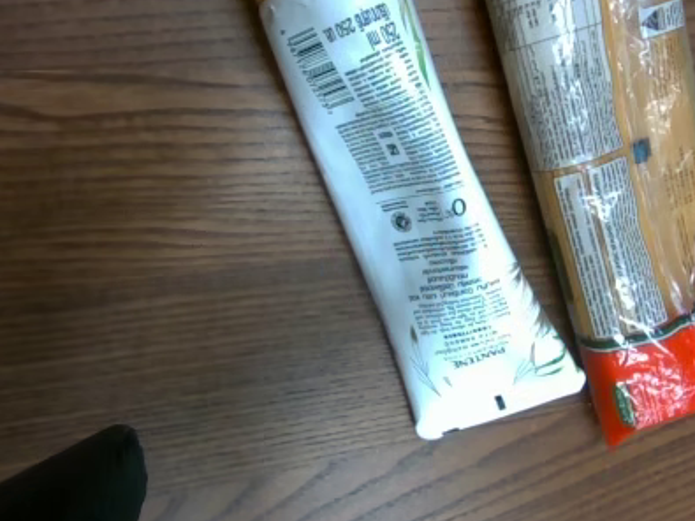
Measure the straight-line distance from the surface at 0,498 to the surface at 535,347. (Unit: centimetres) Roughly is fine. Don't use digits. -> Nineteen centimetres
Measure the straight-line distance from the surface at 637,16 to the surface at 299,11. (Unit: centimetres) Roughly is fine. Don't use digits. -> Thirteen centimetres
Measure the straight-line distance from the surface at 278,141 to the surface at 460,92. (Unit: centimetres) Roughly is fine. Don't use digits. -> Eight centimetres
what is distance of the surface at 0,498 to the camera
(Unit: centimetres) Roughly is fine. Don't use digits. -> Eight centimetres
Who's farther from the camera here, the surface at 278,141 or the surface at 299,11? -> The surface at 278,141
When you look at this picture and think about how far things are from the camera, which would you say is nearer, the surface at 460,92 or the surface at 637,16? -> The surface at 637,16
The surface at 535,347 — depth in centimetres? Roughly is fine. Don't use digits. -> Twenty-two centimetres
